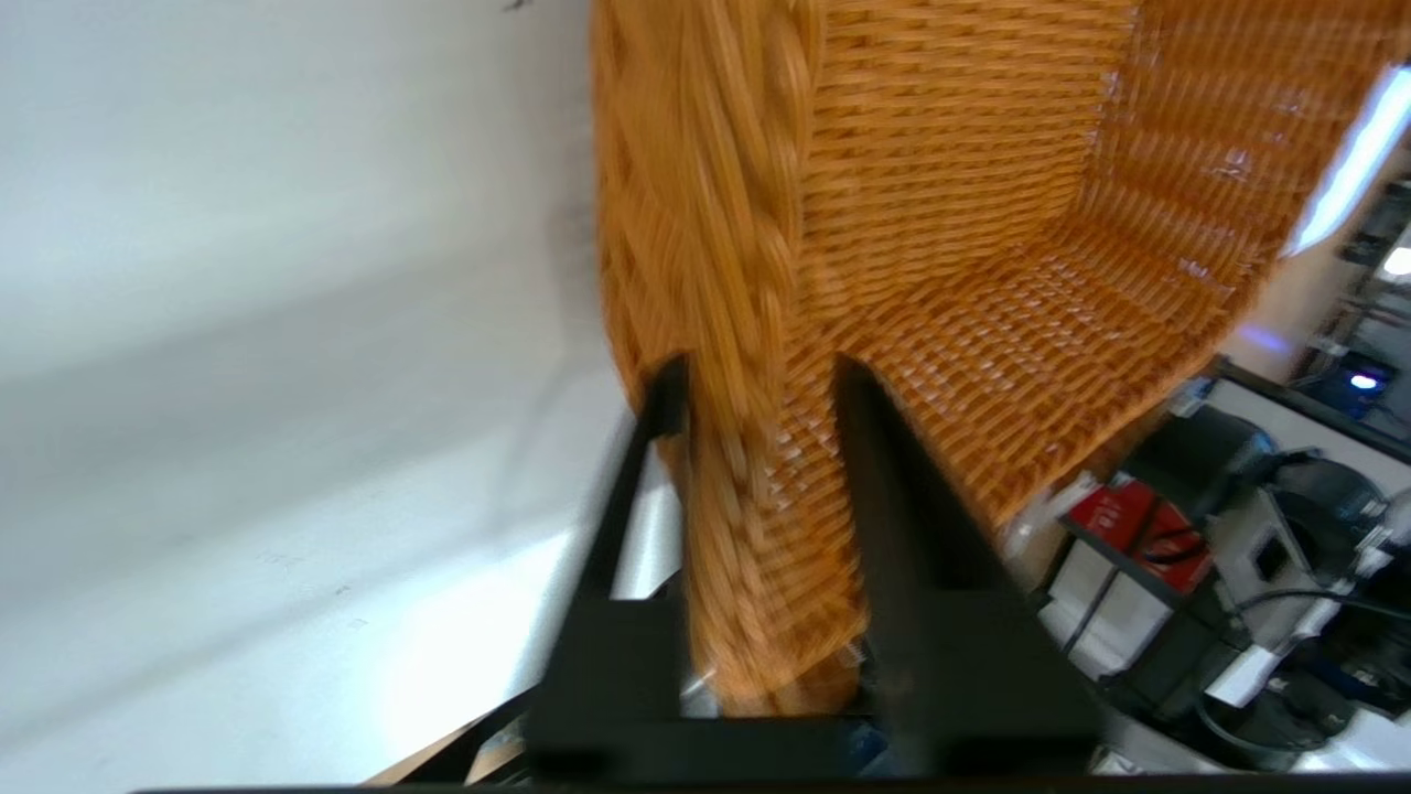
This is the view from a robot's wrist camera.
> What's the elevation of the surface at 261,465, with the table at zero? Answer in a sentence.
The surface at 261,465 is 0.0 cm above the table.
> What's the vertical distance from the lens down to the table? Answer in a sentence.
The camera is 16.2 cm above the table.
